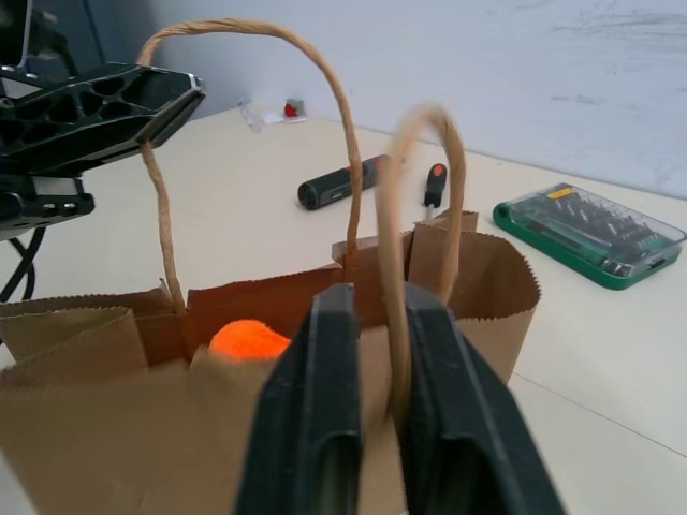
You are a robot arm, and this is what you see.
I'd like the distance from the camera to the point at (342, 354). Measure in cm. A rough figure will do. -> 7
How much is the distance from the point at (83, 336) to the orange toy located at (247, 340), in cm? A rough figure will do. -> 7
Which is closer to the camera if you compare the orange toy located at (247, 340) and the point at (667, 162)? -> orange toy located at (247, 340)
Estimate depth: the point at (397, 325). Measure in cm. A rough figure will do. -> 7
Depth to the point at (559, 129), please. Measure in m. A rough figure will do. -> 0.64
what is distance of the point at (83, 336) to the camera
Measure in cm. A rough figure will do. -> 16
